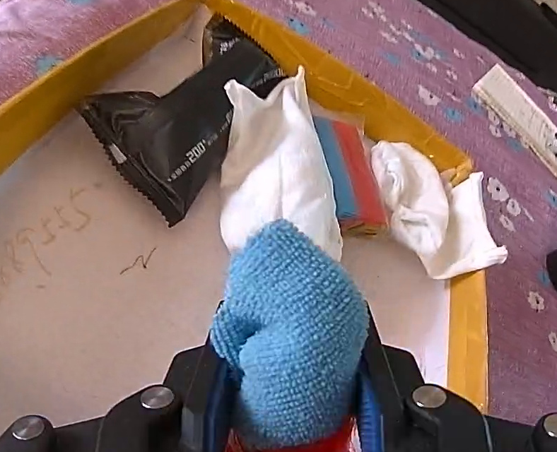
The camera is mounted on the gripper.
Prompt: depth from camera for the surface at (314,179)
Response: Approx. 0.203 meters

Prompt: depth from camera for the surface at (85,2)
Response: Approx. 0.245 meters

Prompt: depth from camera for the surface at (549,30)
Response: Approx. 1.324 meters

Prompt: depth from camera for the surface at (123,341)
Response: Approx. 0.155 meters

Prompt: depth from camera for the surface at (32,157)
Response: Approx. 0.173 meters

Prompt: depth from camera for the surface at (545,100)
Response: Approx. 0.675 meters

